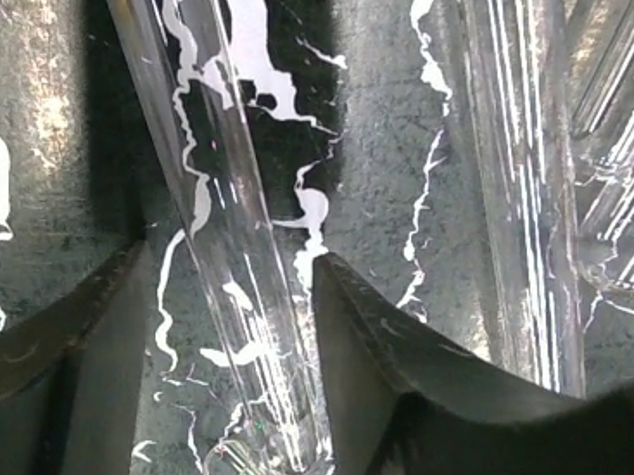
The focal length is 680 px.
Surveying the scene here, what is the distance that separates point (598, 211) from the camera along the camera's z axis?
16.5 centimetres

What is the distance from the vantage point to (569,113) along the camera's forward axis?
0.147m

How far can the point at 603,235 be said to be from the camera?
17.0cm

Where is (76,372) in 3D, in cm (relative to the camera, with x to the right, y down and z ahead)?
(-2.9, 1.6, 7.9)

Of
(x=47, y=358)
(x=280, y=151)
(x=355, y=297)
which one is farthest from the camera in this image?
(x=280, y=151)

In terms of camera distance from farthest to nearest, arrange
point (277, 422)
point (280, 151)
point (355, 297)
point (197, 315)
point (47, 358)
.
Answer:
point (277, 422) → point (197, 315) → point (280, 151) → point (355, 297) → point (47, 358)

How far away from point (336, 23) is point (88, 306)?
6.9 cm

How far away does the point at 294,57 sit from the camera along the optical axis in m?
0.129

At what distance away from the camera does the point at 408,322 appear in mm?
104

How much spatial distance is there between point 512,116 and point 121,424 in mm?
98

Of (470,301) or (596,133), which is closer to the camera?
(596,133)

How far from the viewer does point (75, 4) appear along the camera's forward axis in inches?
4.53

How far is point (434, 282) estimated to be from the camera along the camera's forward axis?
171 mm

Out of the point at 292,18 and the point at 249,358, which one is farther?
the point at 249,358

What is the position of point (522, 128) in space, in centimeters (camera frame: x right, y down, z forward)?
(4.3, -2.3, 14.7)

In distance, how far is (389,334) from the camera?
9.8 cm

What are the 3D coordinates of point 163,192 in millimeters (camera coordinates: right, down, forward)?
(-33, -10, 143)

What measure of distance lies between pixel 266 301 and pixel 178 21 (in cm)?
7.3

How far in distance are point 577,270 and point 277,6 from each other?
0.103m

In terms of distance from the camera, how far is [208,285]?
0.161m

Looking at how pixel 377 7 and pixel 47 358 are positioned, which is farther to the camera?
pixel 377 7

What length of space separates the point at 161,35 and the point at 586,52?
8.5cm

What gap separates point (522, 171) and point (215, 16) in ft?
0.251
